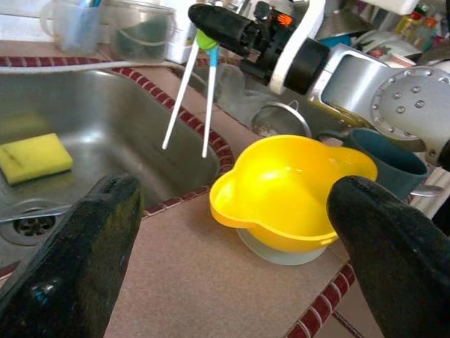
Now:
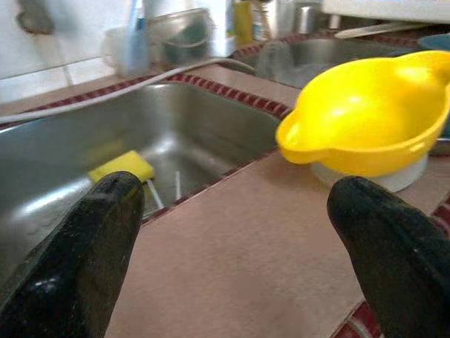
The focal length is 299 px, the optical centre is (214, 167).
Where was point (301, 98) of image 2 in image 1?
[240, 157]
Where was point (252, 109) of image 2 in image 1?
[193, 133]
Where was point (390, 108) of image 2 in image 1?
[313, 188]
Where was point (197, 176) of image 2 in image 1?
hidden
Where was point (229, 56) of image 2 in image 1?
[183, 64]
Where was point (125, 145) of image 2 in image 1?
[46, 126]
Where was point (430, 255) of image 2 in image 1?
on the gripper
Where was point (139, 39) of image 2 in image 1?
[91, 16]
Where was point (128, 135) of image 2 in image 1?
[52, 116]
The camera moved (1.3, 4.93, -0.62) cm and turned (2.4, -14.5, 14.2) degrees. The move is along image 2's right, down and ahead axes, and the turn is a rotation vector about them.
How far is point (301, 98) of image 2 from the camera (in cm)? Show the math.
Same point in image 1: (240, 157)
Lens distortion: small
With the camera's turn undone = (240, 157) rotated by (-2.4, 14.5, -14.2) degrees = (317, 153)
Disparity in y = 153 - 98 = 55 px
Pixels from centre = 153 - 167 = -14 px
Depth = (focal length * move down - pixels from centre * move ahead) / disparity = (299 * 4.93 - (-14) * (-0.62)) / 55 = (1474.07 - 8.68) / 55 = 1465.39 / 55 = 26.6 cm
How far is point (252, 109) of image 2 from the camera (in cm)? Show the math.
Same point in image 1: (193, 133)
Lens distortion: small
With the camera's turn undone = (193, 133) rotated by (-2.4, 14.5, -14.2) degrees = (262, 142)
Disparity in y = 142 - 109 = 33 px
Pixels from centre = 142 - 167 = -25 px
Depth = (focal length * move down - pixels from centre * move ahead) / disparity = (299 * 4.93 - (-25) * (-0.62)) / 33 = (1474.07 - 15.5) / 33 = 1458.57 / 33 = 44.2 cm
